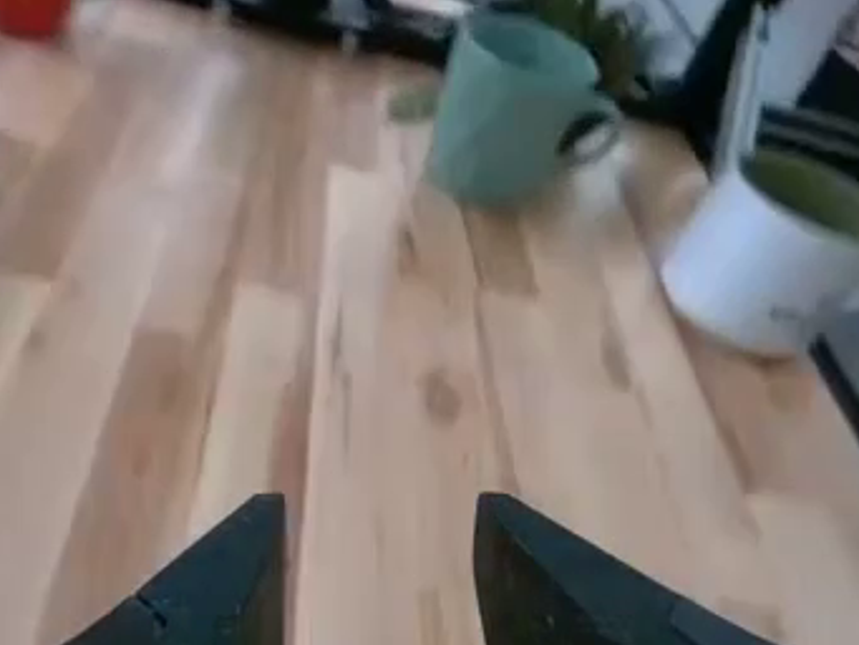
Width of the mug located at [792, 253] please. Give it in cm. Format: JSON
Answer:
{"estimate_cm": 9.9}
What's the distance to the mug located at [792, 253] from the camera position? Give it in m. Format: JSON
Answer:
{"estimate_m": 0.437}
